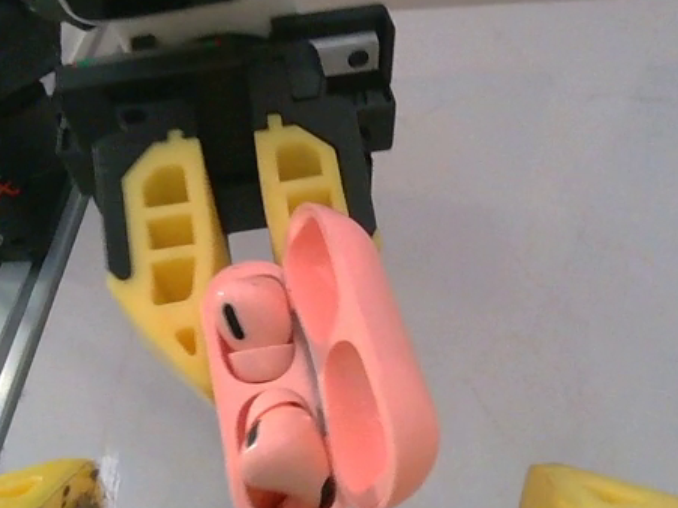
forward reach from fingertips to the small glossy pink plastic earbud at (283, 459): 7 millimetres
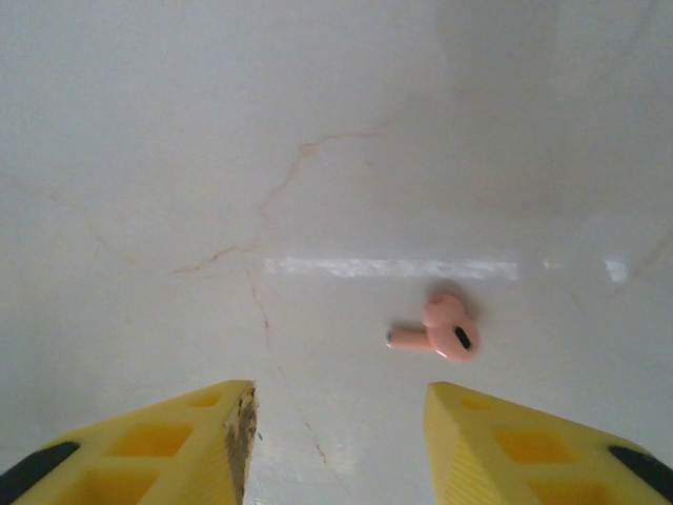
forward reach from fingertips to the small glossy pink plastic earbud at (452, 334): 38 millimetres
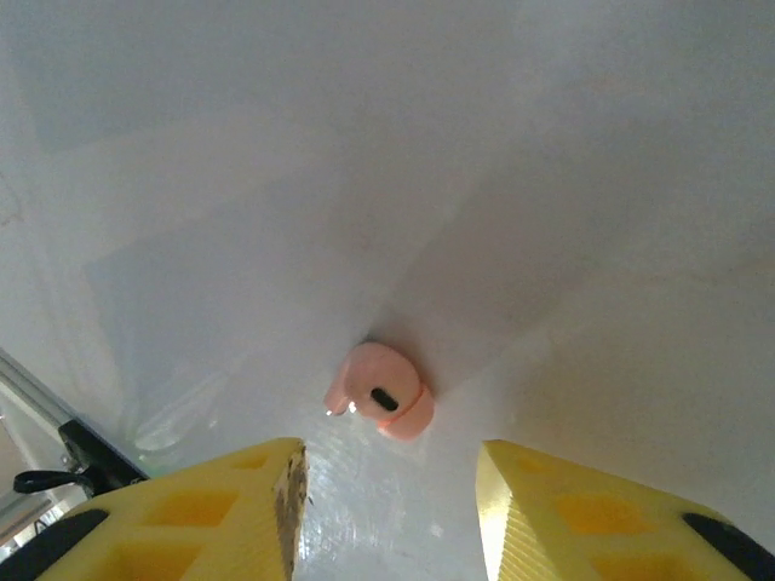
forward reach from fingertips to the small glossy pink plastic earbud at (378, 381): 7 millimetres
